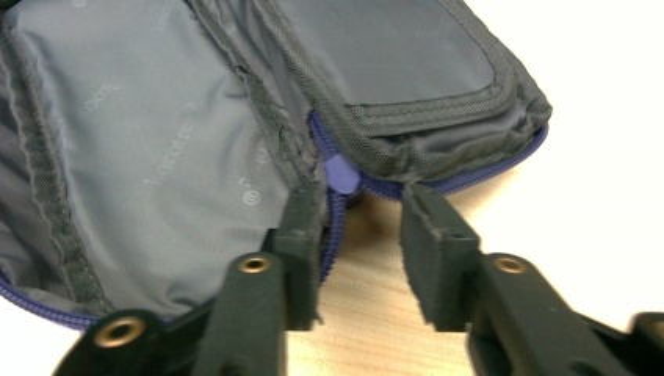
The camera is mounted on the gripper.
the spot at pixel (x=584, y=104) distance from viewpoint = 155 millimeters.
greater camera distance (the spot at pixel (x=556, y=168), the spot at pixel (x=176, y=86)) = The spot at pixel (x=176, y=86).
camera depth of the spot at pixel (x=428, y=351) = 123 millimeters.
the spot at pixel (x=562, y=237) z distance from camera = 133 millimeters.
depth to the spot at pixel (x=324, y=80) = 100 millimeters.
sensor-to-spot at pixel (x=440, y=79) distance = 103 millimeters.
